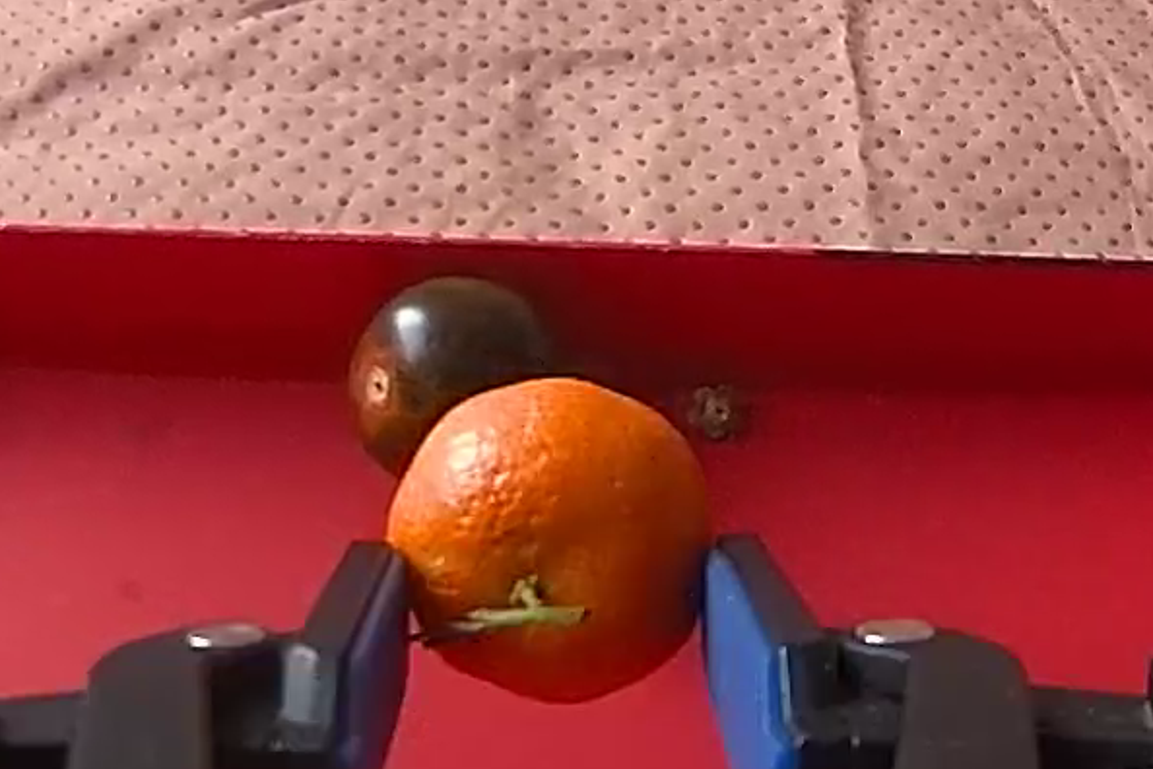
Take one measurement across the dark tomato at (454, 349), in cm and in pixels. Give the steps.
True span ≈ 3.5 cm
Edge pixels: (352, 410), (530, 305)
Span in the image = √((530 − 352)² + (410 − 305)²) = 207 px
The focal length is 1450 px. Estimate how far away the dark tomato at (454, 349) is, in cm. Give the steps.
Depth = focal length × true span / span in the image = 1450 × 3.5 / 207 = 24.5 cm
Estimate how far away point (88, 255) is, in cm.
25.7
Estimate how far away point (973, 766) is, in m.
0.08
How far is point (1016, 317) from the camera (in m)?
0.27
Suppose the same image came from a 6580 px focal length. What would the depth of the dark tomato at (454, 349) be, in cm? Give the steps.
Depth = focal length × true span / span in the image = 6580 × 3.5 / 207 = 111.3 cm
